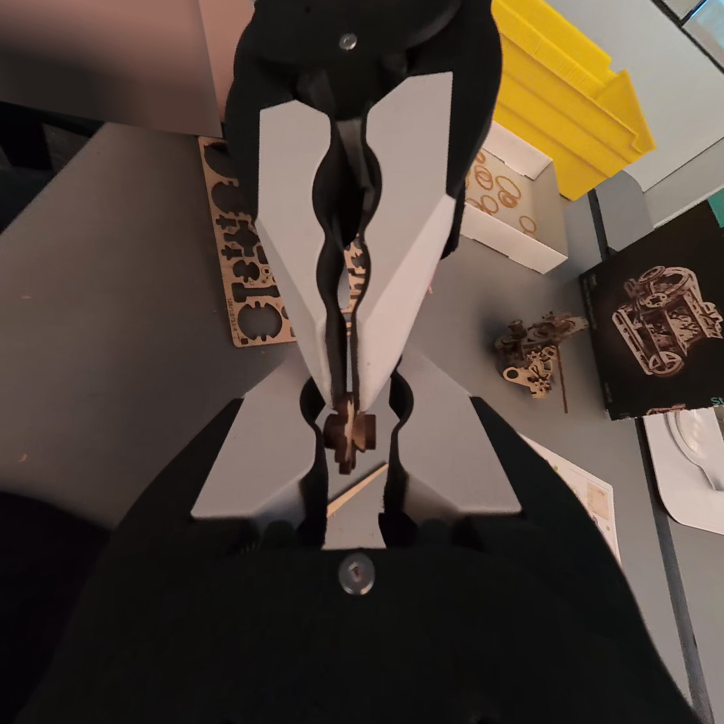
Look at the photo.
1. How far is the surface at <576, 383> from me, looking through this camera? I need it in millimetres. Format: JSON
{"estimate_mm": 338}
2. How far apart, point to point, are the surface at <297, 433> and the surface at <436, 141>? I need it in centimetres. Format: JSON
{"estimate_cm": 9.1}
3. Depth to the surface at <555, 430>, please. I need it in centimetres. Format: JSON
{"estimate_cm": 30.1}
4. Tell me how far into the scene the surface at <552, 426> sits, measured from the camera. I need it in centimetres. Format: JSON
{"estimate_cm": 30.1}
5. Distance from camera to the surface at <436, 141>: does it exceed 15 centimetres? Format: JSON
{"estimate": false}
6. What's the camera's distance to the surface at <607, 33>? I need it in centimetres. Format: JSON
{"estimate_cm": 190.8}
